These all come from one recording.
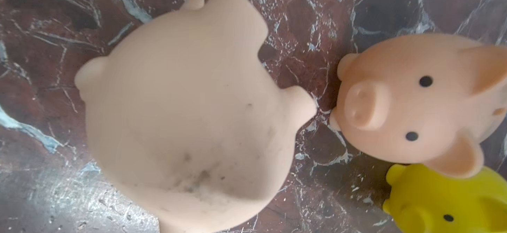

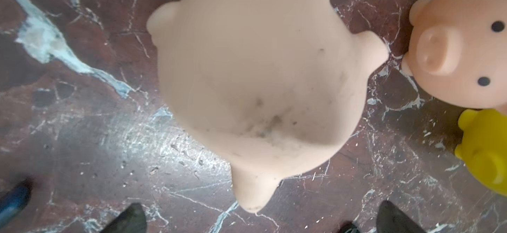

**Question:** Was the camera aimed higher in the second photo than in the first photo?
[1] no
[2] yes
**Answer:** [1] no

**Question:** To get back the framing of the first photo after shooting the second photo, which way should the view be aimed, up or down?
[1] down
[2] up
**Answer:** [2] up

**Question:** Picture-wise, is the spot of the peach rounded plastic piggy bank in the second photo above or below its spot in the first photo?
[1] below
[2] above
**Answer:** [2] above

